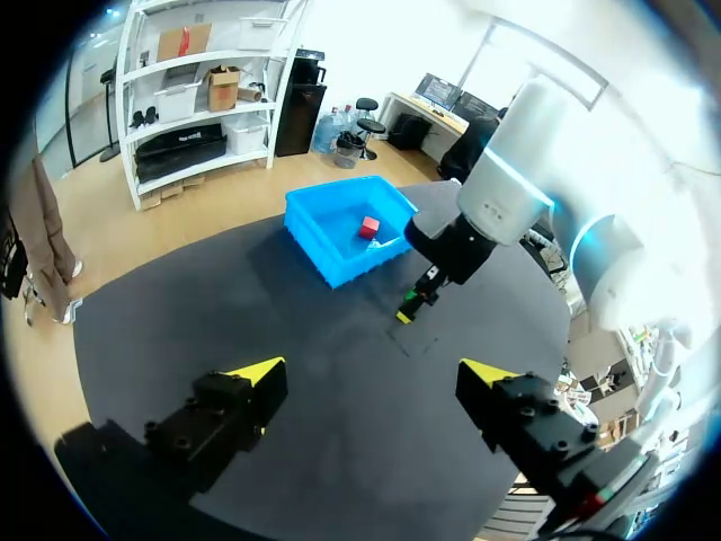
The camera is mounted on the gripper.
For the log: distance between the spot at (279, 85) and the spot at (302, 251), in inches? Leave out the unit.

59.5

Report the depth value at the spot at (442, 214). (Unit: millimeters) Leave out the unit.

623

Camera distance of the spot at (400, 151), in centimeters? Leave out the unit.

267.6

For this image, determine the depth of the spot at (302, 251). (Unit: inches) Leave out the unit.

15.2

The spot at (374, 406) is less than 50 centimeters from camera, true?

yes

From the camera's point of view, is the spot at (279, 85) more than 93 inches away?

no

